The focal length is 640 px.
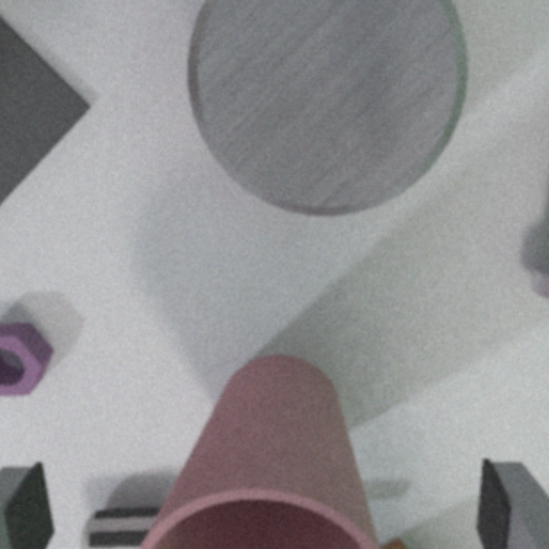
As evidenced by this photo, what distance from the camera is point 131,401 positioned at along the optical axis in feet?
0.890

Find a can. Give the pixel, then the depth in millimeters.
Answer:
(327, 70), 188 millimeters

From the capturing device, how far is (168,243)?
0.247 metres

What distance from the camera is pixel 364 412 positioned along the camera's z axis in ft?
0.873

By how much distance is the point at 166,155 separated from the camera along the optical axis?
0.236 m

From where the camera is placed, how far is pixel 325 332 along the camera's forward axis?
25.5 cm

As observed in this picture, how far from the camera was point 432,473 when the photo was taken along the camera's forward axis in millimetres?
274

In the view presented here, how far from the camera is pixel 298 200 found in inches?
7.96

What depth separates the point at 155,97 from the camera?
22.9 centimetres

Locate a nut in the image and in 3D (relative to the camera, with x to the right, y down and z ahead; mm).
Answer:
(2, 373), at (-109, 40, 263)

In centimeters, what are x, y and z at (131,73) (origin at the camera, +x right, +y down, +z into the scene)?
(-5.0, -7.0, 22.7)
